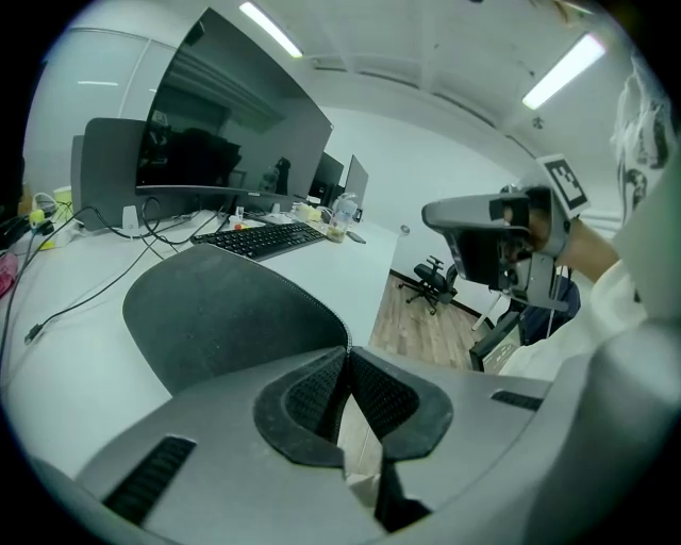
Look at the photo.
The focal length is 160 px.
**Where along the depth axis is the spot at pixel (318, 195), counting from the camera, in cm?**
122.5 cm

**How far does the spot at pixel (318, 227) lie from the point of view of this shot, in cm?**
75.4 cm

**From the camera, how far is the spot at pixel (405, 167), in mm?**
2265 mm

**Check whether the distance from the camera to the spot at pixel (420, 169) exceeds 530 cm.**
Nope

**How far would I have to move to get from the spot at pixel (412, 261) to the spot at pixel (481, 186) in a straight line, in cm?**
174.5 cm

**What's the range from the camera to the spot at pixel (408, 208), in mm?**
2416 mm

